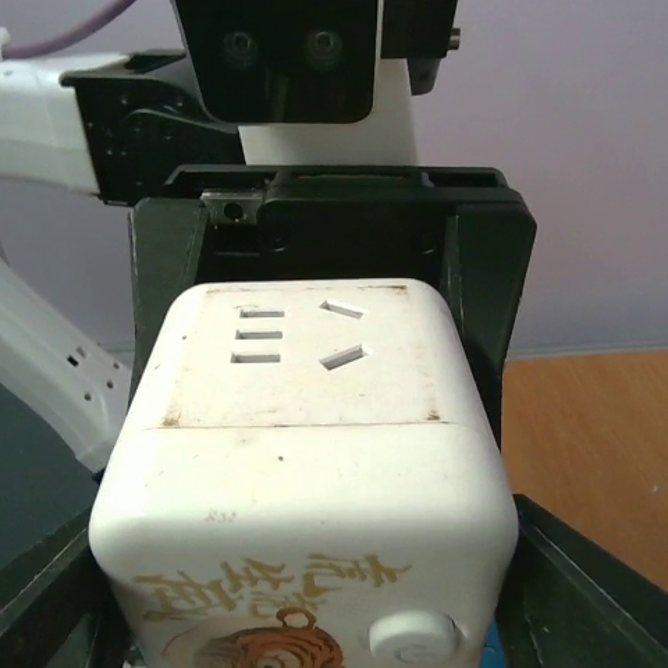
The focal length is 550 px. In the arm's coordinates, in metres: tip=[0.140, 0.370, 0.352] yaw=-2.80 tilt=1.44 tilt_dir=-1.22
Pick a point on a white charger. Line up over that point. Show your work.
White charger: pixel (306, 508)
Going straight down, the gripper lands at: (314, 523)
Offset right in the picture ≈ 0.001 m
Offset up in the picture ≈ -0.016 m (measured parallel to the ground, though from here the point appears above the landing spot)
Picture right, in the arm's axes = (cos(yaw), sin(yaw)) = (cos(-2.80), sin(-2.80)) = (-0.942, -0.335)
Picture up, in the arm's axes = (-sin(yaw), cos(yaw)) = (0.335, -0.942)
Move = offset right × picture right + offset up × picture up = 0.001 × (-0.942, -0.335) + (-0.016) × (0.335, -0.942) = (-0.006, 0.015) m
New position = tip + move = (0.140, 0.370) + (-0.006, 0.015) = (0.134, 0.385) m
Distance to move = √((-0.006)² + 0.015²) = 0.016 m
Lined up already (within 0.02 m)? 0.016 < 0.02, so yes
